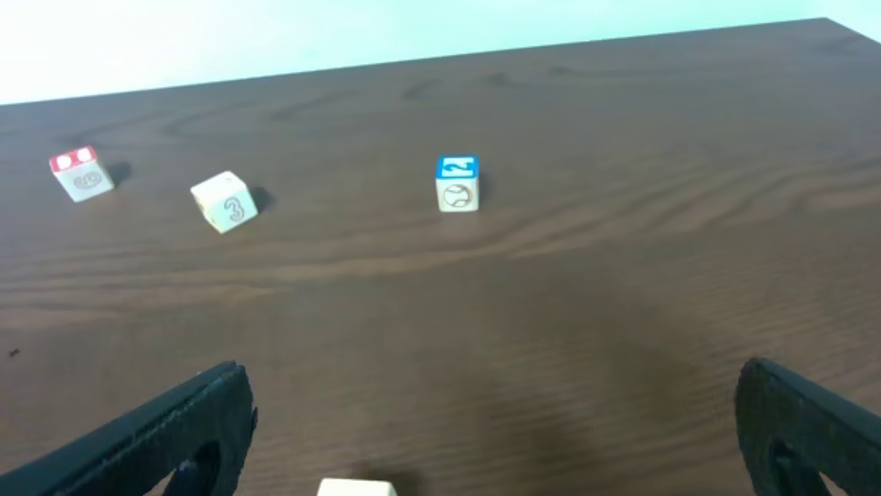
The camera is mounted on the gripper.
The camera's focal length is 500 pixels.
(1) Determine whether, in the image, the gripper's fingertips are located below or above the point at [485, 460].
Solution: Above.
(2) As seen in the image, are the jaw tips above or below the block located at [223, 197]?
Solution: Below.
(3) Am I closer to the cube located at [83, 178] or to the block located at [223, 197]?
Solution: The block.
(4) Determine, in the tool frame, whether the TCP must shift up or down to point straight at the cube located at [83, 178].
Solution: Down.
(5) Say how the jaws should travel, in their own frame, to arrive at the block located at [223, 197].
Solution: Left by 0.188 m, then down by 0.062 m, then forward by 0.252 m.
